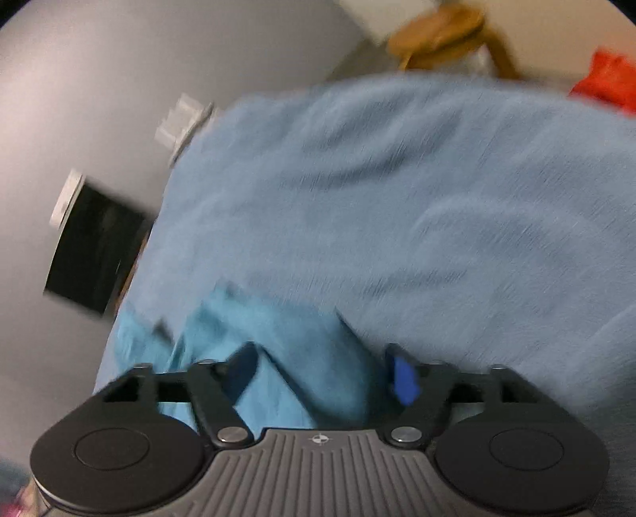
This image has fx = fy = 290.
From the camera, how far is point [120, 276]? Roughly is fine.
around 1.6 meters
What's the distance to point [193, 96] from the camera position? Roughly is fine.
around 1.5 meters
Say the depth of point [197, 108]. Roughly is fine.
around 1.6 meters
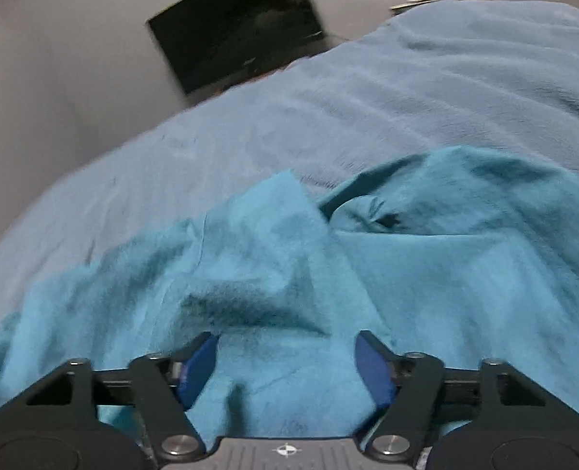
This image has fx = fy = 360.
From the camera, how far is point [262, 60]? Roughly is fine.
around 1.6 meters
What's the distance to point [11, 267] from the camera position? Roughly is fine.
around 0.5 meters
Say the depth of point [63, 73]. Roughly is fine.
around 1.8 meters
